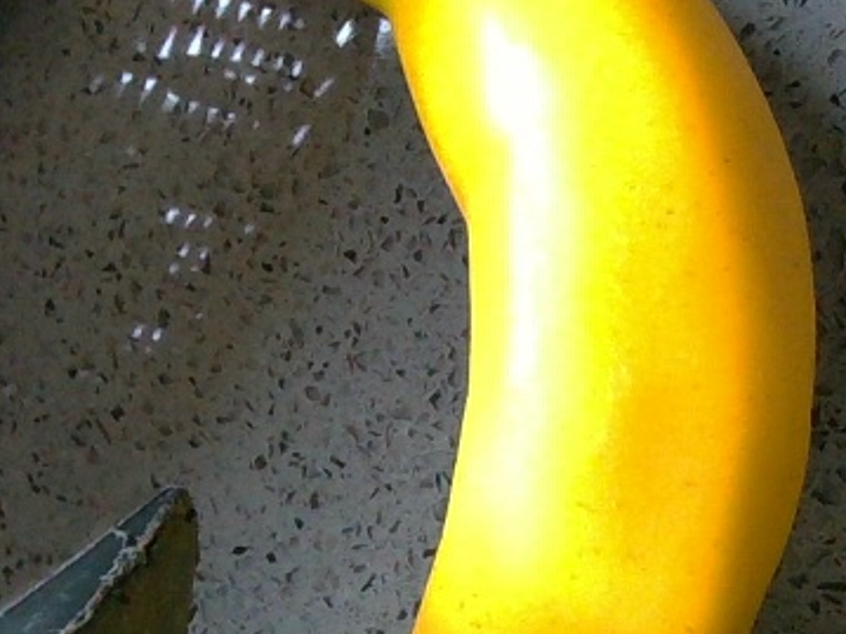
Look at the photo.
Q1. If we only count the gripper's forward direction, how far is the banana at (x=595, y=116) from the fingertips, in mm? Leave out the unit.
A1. 14

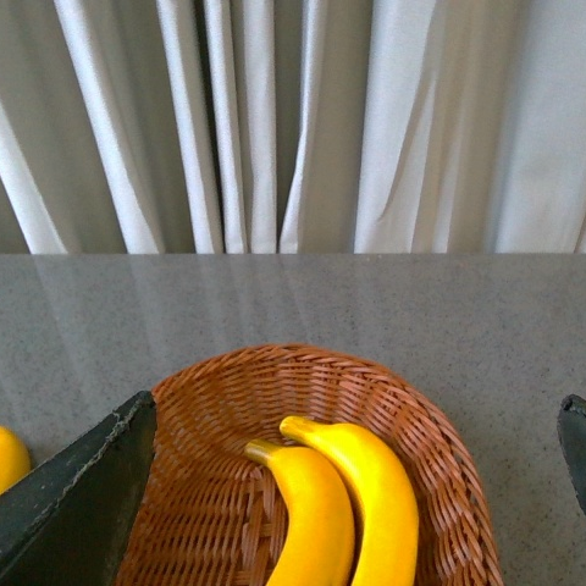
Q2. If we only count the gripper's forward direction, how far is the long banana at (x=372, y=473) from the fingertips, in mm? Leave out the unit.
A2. 123

